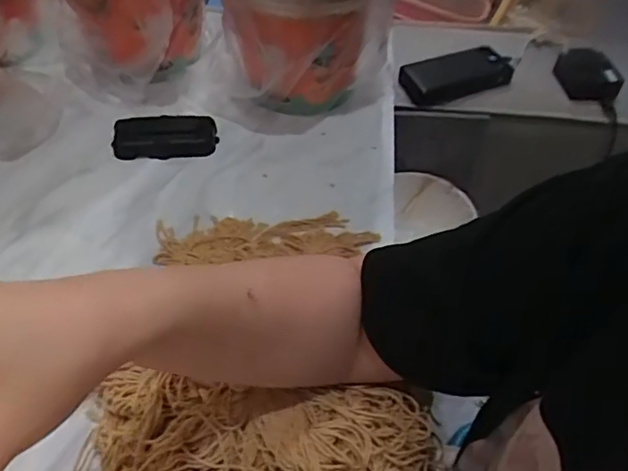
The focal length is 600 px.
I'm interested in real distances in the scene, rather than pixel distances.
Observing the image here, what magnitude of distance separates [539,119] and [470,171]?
117 mm

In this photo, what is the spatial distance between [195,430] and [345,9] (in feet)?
1.343

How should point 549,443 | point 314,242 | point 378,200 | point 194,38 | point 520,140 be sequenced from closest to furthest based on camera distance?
point 549,443
point 314,242
point 378,200
point 194,38
point 520,140

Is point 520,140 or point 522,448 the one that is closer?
point 522,448

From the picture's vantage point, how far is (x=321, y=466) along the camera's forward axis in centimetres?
37.8

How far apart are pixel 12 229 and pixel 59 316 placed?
1.288ft

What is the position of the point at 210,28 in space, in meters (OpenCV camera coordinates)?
(-0.132, -0.262, 0.761)

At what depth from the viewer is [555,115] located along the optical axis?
0.838m

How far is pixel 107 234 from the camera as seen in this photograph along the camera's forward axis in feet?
1.867

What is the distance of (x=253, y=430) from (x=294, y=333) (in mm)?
90

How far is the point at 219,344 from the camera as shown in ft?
0.998

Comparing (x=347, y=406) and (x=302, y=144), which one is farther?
(x=302, y=144)

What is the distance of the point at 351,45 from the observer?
0.622 meters

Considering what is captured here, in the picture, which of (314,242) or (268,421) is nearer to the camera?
(268,421)

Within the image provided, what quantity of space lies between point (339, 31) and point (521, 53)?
0.435m

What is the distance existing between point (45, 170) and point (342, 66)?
33.0 cm

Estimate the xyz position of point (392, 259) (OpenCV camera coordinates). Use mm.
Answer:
(56, 17, 422)

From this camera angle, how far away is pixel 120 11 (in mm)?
624

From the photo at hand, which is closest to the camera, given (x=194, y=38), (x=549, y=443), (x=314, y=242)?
(x=549, y=443)

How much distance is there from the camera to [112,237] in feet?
1.869

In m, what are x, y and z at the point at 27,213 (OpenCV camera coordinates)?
(-0.276, -0.021, 0.577)

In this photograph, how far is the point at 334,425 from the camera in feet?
1.307

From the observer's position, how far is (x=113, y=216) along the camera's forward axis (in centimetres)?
58.0
